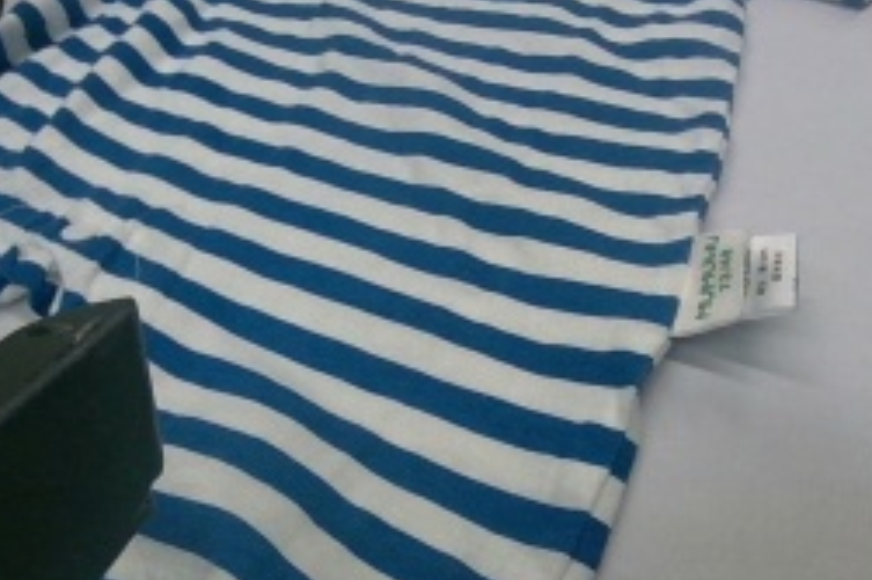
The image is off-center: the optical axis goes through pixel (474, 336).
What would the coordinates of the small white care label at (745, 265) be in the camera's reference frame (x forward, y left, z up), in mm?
(169, -60, 16)
